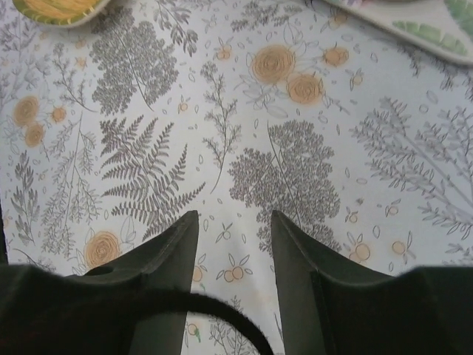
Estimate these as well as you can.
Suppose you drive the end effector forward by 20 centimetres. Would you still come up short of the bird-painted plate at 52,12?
Yes

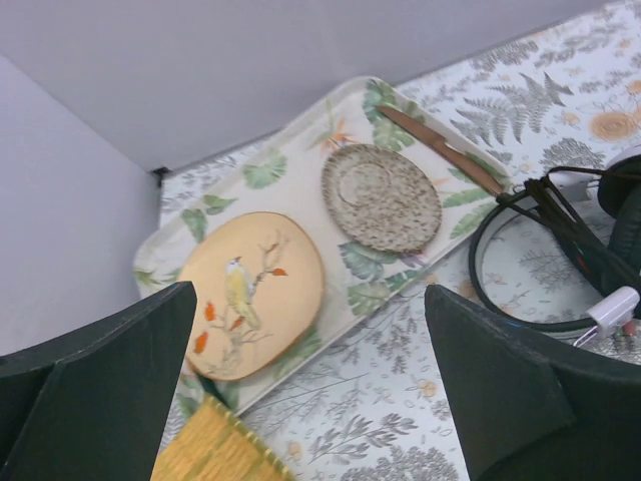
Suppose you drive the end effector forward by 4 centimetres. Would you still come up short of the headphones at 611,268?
Yes

